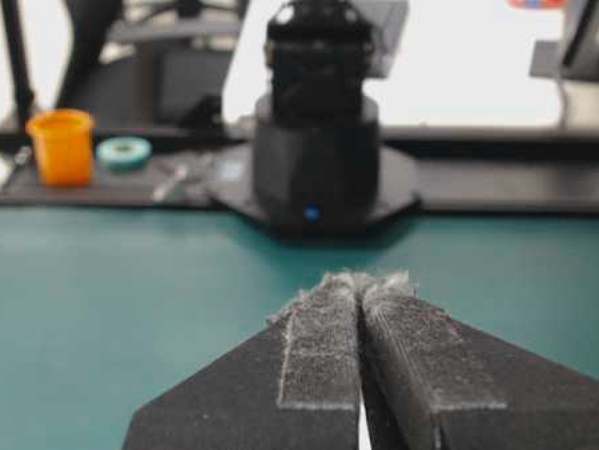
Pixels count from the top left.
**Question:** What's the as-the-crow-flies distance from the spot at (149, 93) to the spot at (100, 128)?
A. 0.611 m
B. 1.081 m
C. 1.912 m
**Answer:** A.

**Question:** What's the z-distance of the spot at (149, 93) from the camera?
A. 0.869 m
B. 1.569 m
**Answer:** B.

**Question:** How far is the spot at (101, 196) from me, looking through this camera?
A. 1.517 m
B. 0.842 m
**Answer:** B.

